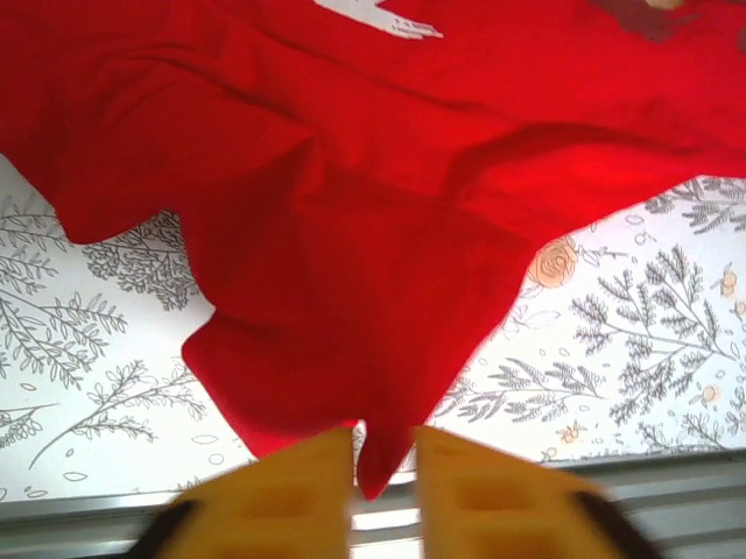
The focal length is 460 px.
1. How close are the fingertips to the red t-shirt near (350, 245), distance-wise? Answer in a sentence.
I estimate 116 millimetres.
